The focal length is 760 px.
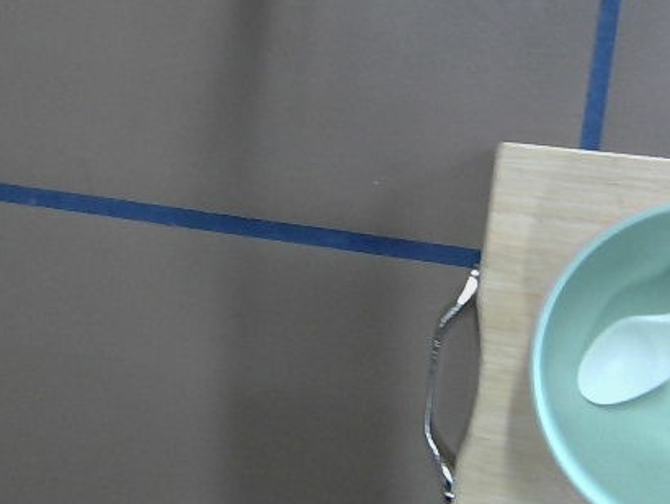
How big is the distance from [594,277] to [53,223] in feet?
0.93

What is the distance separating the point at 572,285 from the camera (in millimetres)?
306

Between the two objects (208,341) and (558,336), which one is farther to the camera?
(208,341)

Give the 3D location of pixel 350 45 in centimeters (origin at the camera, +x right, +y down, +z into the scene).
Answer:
(0.8, -10.8, 39.1)

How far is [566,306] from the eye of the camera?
31.4 cm

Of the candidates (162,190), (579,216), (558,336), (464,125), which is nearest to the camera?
(558,336)

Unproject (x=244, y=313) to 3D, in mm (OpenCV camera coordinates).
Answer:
(-47, 32, 402)

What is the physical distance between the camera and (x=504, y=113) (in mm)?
379

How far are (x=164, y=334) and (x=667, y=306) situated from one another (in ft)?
0.83

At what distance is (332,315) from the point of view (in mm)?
394

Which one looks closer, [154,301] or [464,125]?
[464,125]

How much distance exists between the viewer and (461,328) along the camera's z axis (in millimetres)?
383

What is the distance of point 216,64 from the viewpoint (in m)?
0.40

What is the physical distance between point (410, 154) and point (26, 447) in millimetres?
257

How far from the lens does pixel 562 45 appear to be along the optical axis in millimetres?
374

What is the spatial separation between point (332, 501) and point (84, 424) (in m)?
0.14

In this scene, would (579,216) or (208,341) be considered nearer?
(579,216)

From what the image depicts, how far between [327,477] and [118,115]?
0.723 ft

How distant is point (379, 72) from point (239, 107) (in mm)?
77

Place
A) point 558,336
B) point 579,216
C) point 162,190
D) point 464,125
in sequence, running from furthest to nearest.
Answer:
point 162,190 → point 464,125 → point 579,216 → point 558,336

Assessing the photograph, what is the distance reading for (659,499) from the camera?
12.10 inches

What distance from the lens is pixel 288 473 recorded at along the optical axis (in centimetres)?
39.9

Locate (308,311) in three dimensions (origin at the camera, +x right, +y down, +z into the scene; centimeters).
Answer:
(-1.4, 3.1, 39.6)
